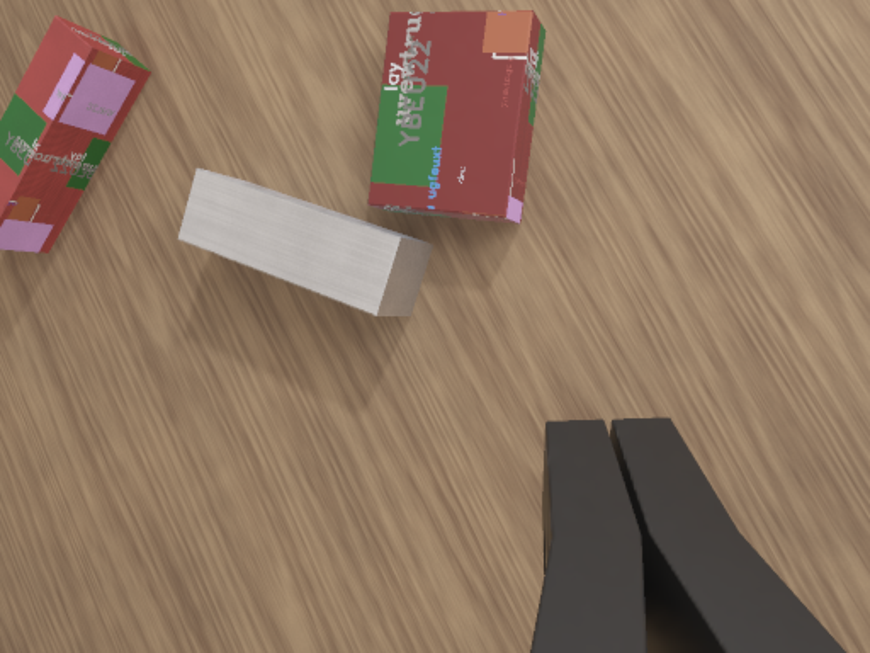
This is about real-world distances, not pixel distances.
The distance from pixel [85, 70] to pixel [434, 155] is 18.0 cm.
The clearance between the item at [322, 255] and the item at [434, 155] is 0.8 cm.
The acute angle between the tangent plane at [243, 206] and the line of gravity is 90 deg.
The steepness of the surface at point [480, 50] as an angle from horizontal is 0 deg.
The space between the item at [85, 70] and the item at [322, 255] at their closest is 8.1 cm.
